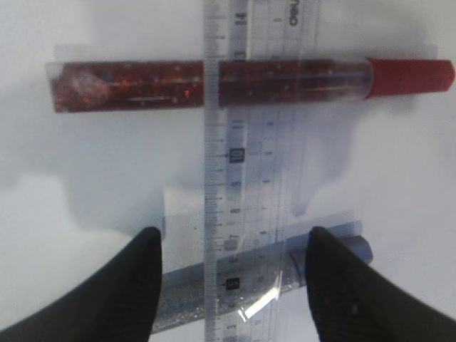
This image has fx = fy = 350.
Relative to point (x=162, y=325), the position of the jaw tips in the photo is higher.
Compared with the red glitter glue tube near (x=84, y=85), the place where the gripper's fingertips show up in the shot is lower.
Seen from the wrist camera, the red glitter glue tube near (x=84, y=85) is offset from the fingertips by 4 cm to the left.
